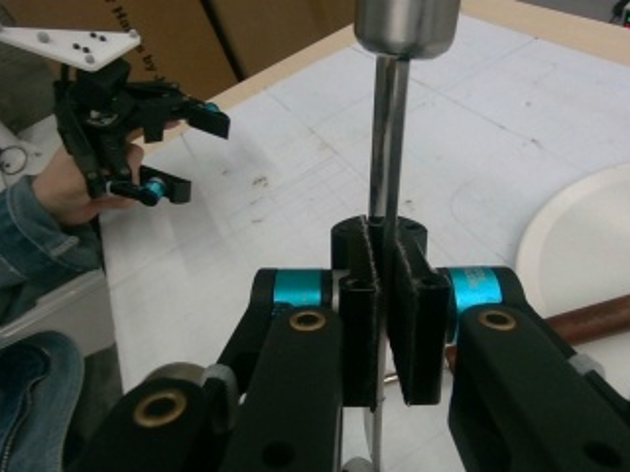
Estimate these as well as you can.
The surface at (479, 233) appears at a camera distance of 30.5 centimetres.
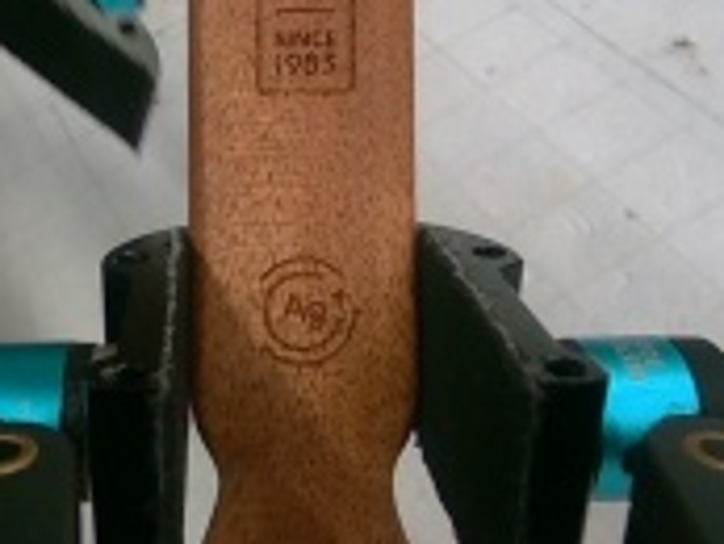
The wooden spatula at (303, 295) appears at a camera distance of 8.6 centimetres.
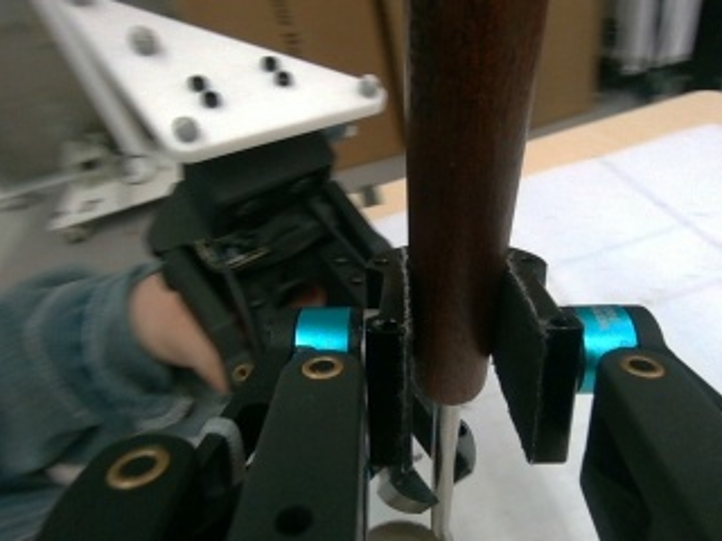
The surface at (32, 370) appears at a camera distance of 26.9 centimetres.
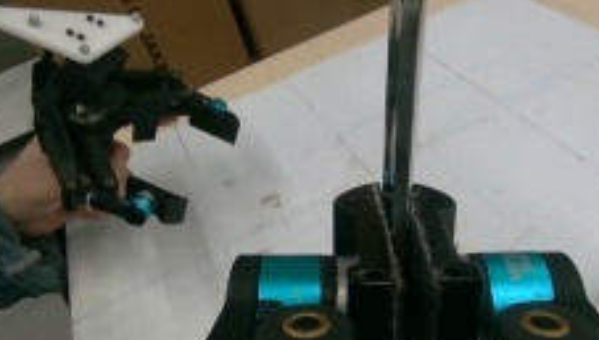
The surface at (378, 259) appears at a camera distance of 8.4 centimetres.
